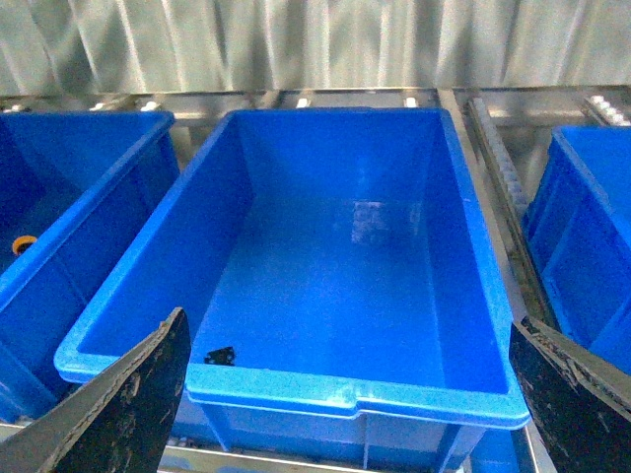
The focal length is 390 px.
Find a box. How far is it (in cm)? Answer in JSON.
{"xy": [296, 383], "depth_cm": 26.9}
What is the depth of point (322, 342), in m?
0.50
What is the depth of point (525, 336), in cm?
9.0
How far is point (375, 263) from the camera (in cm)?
61.5
